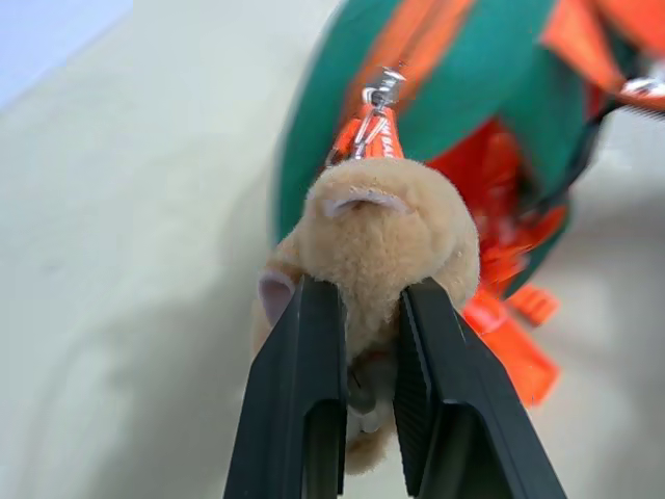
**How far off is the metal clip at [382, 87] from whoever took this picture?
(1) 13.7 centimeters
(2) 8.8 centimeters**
1

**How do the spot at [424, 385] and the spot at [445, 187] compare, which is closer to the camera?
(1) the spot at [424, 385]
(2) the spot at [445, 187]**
1

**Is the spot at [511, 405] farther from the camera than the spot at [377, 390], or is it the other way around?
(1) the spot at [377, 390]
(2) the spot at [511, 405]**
1

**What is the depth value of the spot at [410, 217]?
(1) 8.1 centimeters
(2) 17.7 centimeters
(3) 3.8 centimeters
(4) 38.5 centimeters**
1

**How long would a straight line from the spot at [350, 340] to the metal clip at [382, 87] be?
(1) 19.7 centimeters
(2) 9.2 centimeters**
2

